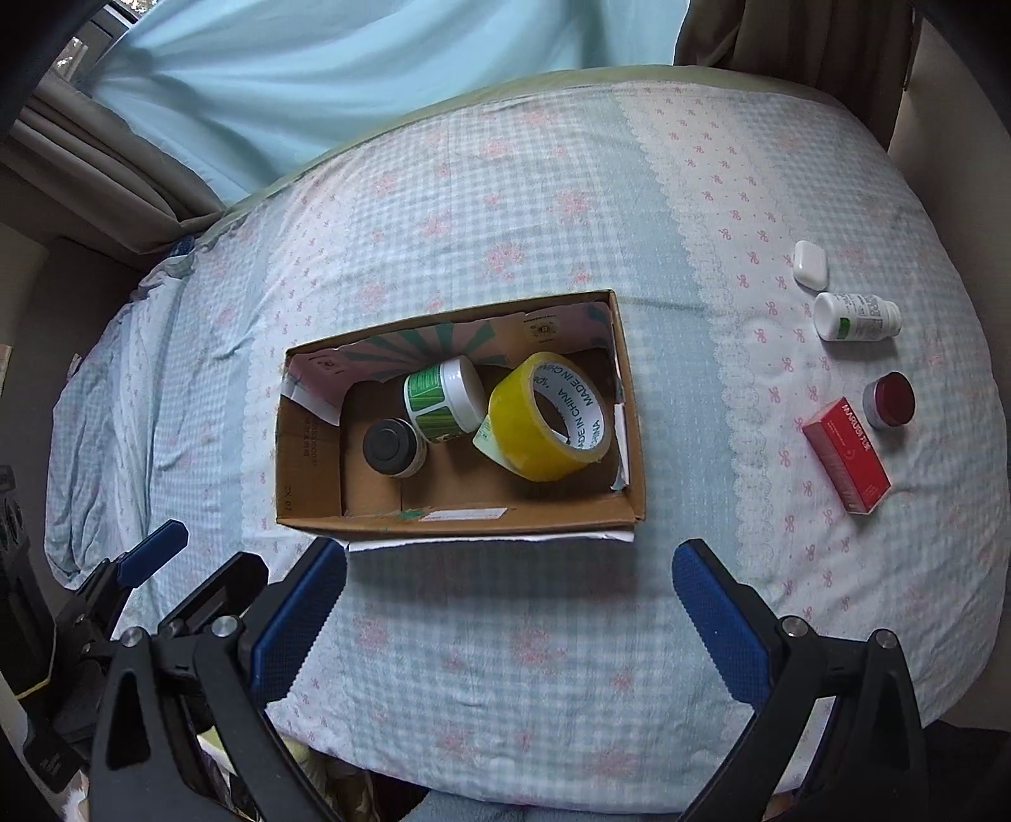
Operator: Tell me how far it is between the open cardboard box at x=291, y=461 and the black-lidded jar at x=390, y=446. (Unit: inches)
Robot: 4.1
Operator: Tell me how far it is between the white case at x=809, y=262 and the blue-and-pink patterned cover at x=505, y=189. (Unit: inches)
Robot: 14.6
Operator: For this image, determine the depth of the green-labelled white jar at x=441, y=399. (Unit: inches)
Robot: 12.5
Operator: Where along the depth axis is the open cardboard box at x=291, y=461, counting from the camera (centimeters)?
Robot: 33.6
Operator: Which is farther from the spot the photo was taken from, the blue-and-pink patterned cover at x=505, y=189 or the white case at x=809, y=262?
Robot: blue-and-pink patterned cover
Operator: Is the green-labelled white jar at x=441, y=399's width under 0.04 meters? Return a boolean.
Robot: false
